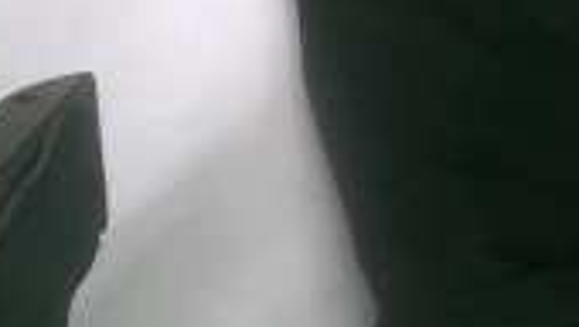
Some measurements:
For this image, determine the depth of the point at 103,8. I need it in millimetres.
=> 149
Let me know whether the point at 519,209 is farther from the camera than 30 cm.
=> Nope.
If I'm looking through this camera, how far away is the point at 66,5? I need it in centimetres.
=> 14.7
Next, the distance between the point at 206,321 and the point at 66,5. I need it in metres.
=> 0.068
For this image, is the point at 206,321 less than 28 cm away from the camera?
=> Yep.
